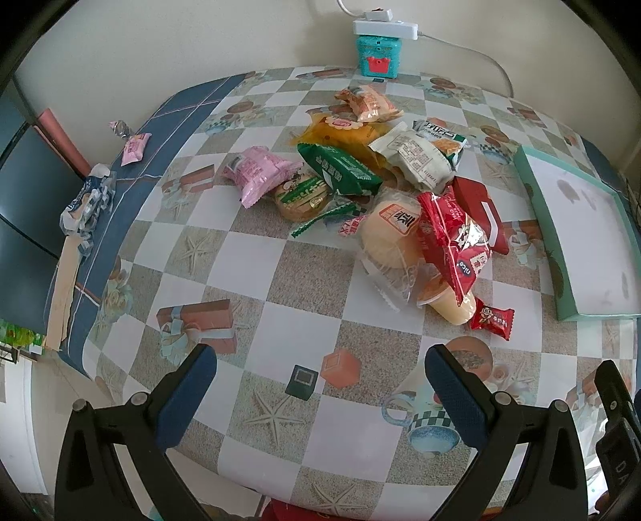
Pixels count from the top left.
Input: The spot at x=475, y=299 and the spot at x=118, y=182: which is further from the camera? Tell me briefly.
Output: The spot at x=118, y=182 lies farther out.
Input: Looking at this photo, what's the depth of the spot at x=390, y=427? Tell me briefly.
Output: Roughly 0.150 metres.
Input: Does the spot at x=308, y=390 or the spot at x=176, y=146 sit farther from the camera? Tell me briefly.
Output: I'd go with the spot at x=176, y=146.
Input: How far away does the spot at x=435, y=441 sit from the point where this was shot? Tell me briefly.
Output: The depth is 0.139 metres.
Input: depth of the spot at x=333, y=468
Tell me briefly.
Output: The camera is 0.142 metres from the spot at x=333, y=468.
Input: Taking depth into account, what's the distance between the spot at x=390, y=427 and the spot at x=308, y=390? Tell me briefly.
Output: Close to 0.069 metres.
